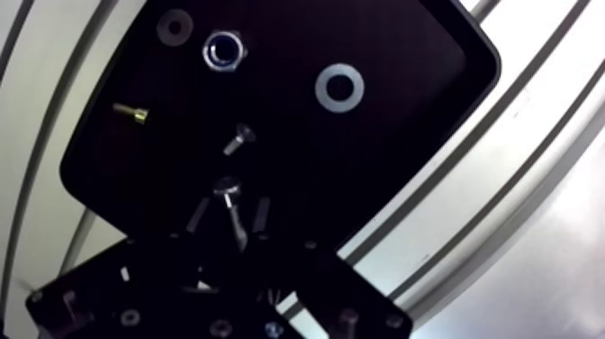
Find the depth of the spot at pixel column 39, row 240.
19.3 cm
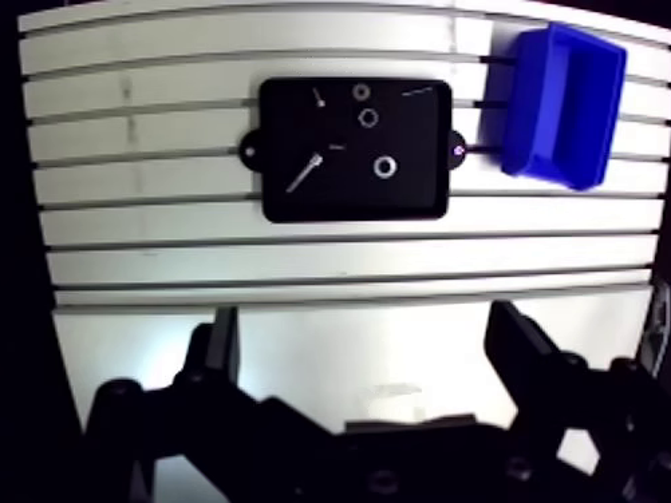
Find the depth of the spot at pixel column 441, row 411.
65.0 cm
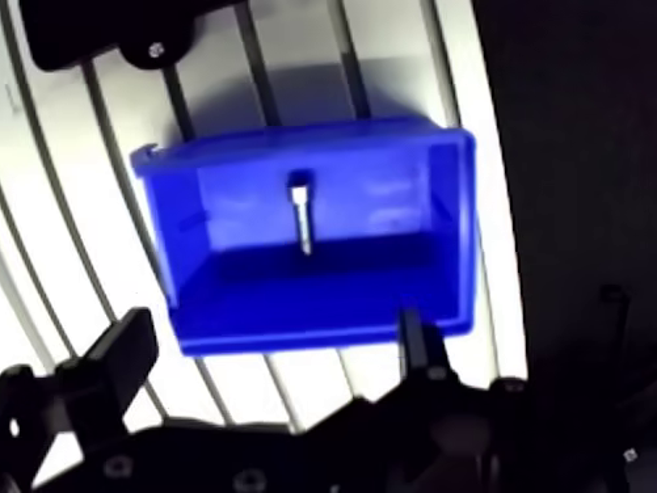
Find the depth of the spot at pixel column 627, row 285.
130.7 cm
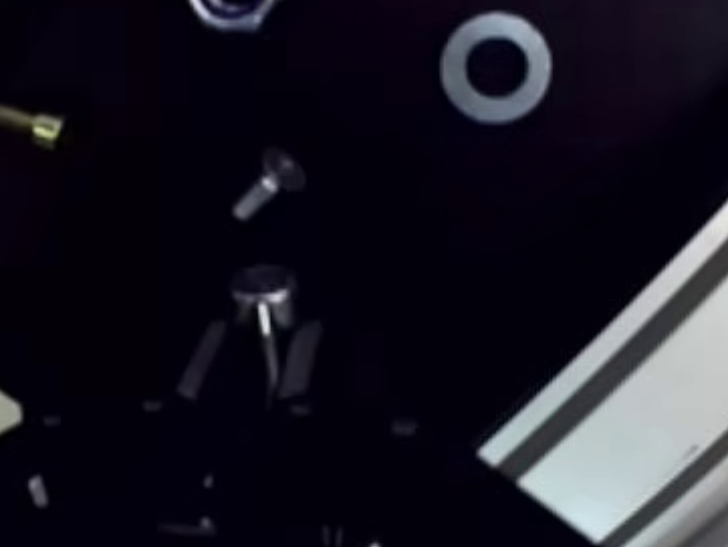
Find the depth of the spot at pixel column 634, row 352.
19.6 cm
